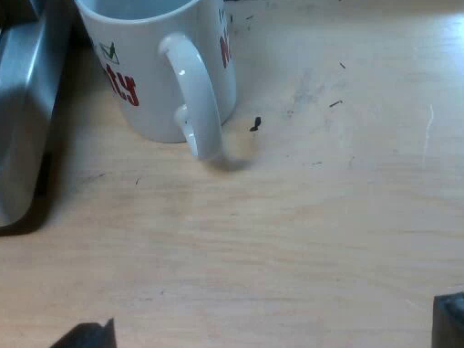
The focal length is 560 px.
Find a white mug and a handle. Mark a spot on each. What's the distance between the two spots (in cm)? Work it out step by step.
White mug: at (162, 48), depth ≈ 29.9 cm
Handle: at (197, 117), depth ≈ 30.0 cm
Gap across the image ≈ 4.0 cm
Depth gap = 30.0 − 29.9 = 0.1 cm
Distance = √(gap across the image² + depth gap²) = √(4.0² + 0.1²) = 4.0 cm
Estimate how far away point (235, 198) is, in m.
0.341
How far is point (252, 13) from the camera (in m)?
0.439
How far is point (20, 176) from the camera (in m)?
0.321
